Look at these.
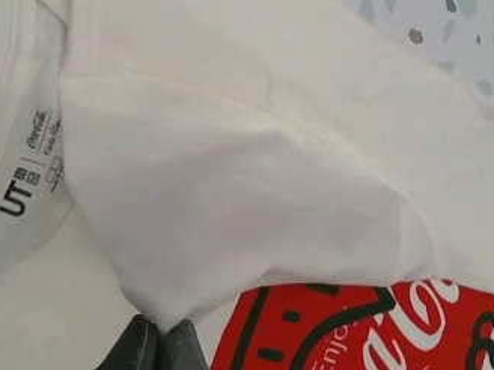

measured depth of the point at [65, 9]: 256 millimeters
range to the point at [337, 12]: 319 millimeters
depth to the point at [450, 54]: 354 millimeters
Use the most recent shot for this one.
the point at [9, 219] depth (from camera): 245 millimeters
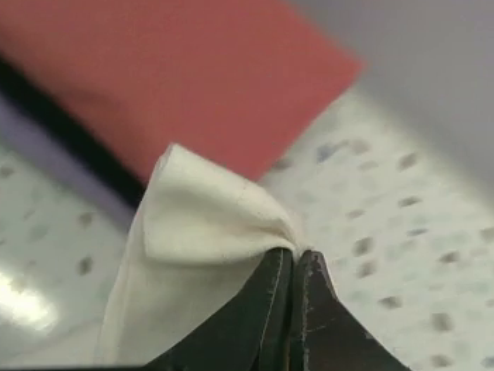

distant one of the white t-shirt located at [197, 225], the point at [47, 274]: the point at [47, 274]
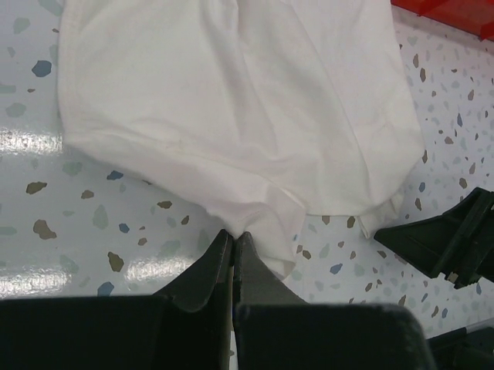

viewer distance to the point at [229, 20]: 296 millimeters
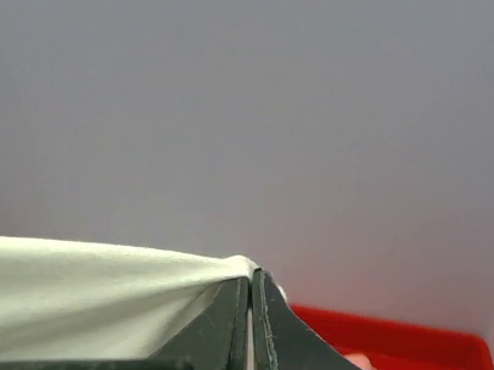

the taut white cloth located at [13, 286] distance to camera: 156 millimeters
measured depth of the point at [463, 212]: 761 millimeters
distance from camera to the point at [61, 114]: 824 millimeters
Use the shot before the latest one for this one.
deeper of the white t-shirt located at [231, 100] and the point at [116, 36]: the white t-shirt located at [231, 100]
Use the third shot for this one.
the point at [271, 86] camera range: 333 millimeters
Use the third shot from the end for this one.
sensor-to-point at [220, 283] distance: 159 millimeters
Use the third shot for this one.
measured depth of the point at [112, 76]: 268 millimeters
